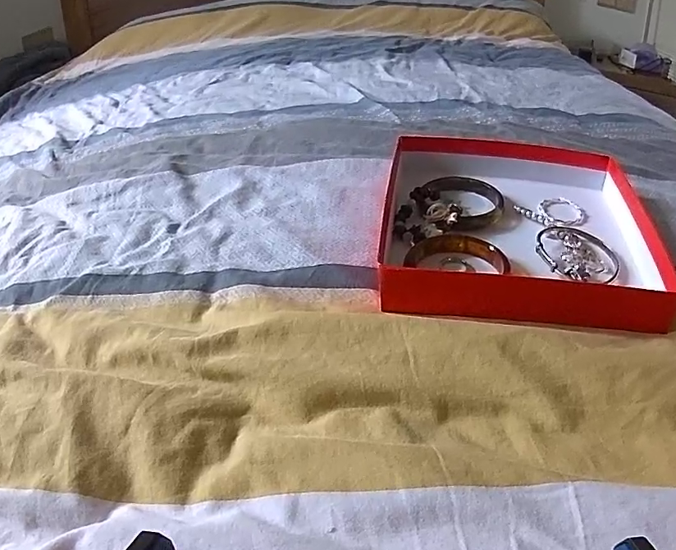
Query: Hey, which is nearer the camera, the shallow red box seen at (530,305) or pixel (153,25)? Format: JSON
Result: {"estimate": "shallow red box seen at (530,305)"}
Query: How far is pixel (86,471) from where the picture was taken (meters)? Format: JSON
Result: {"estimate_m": 0.234}
Query: Which is farther from the spot the photo was taken from, the nightstand seen at (645,80) or pixel (262,48)? Format: JSON
Result: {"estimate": "nightstand seen at (645,80)"}
Query: Depth comparison between pixel (591,447) and pixel (646,246): which is farther? Format: JSON
Result: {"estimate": "pixel (646,246)"}
Query: Would pixel (240,512) be farther from the viewpoint than pixel (338,288)? Format: JSON
Result: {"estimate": false}
